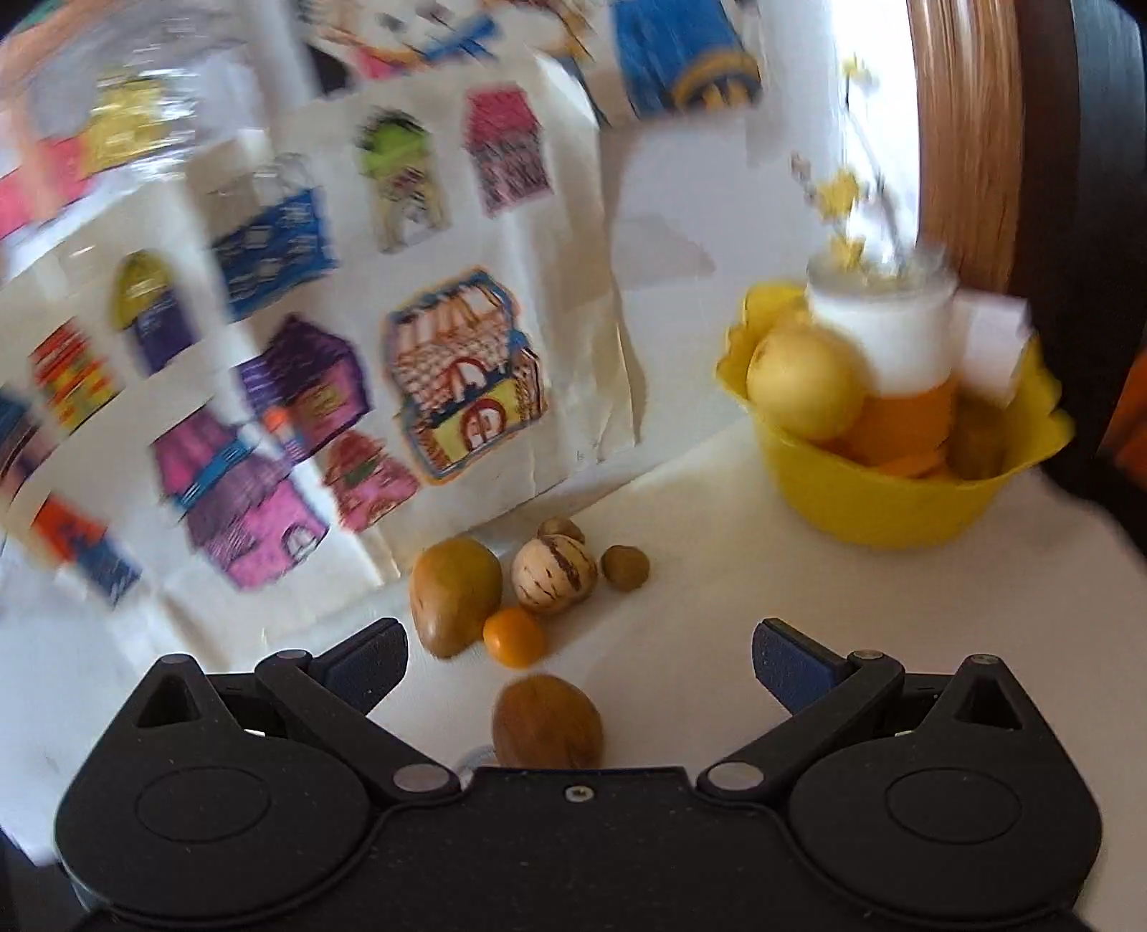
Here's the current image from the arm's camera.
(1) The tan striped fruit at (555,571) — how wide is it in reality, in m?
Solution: Approximately 0.048 m
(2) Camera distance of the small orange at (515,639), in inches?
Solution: Approximately 11.0 in
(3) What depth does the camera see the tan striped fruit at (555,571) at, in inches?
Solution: Approximately 11.2 in
